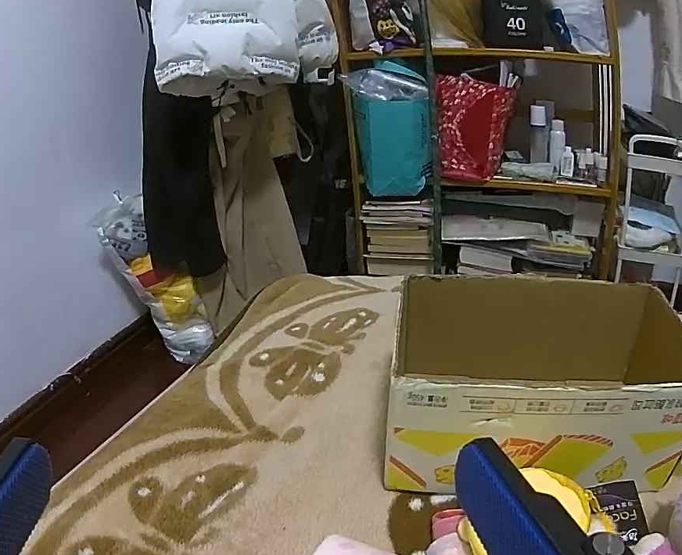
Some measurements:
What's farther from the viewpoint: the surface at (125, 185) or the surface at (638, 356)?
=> surface at (125, 185)
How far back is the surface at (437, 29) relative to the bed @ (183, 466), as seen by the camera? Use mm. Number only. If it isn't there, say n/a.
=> 686
